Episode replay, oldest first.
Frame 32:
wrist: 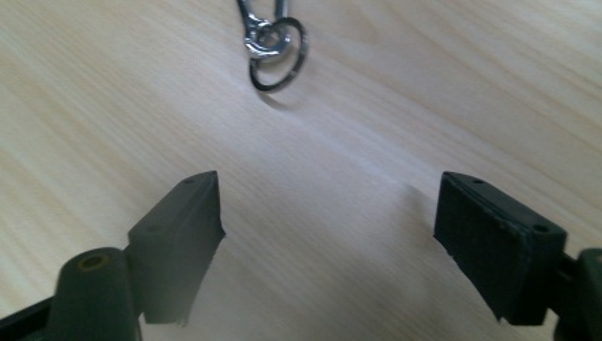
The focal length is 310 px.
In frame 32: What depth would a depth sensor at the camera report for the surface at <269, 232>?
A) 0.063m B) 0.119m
B)
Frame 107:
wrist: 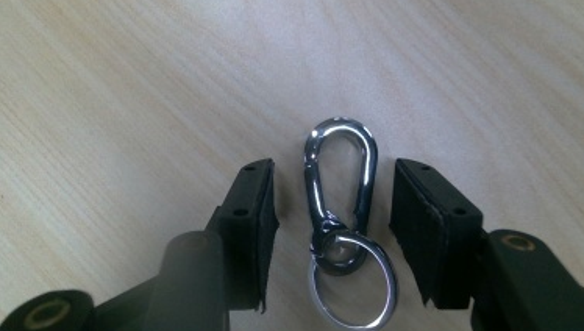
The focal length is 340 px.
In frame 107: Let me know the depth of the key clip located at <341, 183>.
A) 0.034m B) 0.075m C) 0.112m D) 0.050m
C)
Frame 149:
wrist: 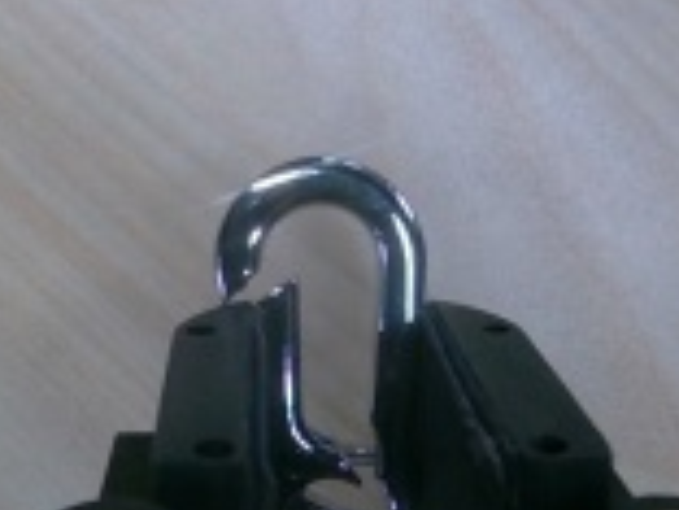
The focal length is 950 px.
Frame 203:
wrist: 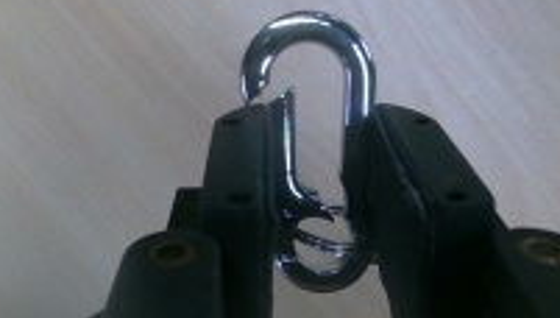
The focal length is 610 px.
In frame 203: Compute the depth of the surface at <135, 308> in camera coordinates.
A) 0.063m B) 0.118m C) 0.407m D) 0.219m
A)
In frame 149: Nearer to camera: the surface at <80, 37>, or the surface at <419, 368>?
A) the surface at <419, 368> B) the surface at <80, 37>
A)
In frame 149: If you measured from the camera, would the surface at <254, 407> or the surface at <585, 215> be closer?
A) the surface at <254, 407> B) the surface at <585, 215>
A)
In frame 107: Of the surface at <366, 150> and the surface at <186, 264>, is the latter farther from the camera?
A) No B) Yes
A)
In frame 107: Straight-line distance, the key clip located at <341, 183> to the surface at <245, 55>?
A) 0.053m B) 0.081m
A)
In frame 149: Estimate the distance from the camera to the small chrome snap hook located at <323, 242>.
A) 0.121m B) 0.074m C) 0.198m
A)
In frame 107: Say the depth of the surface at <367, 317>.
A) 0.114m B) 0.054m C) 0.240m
A)
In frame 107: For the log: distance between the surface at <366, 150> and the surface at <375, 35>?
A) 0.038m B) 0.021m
A)
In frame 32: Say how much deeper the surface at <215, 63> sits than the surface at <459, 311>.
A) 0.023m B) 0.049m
A)
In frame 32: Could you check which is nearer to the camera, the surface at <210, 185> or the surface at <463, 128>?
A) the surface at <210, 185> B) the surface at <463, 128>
A)
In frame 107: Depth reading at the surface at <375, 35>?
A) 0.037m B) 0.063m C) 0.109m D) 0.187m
C)
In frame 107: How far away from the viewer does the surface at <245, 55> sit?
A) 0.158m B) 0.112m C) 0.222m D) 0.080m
B)
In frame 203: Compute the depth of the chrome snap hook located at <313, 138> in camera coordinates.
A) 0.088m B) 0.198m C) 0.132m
B)
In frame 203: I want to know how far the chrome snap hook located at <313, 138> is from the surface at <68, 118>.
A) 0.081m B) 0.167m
A)
